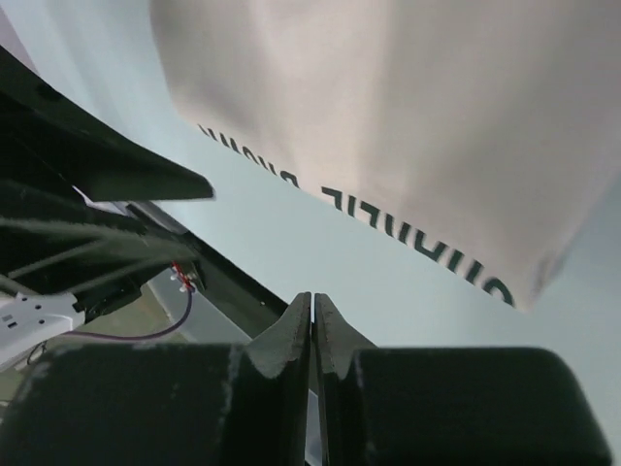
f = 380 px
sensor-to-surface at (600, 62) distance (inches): 4.4
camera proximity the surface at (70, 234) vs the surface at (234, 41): surface at (70, 234)
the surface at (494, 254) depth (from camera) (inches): 7.1
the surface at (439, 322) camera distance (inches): 10.1
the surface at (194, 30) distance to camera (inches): 9.2
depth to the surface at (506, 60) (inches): 5.0
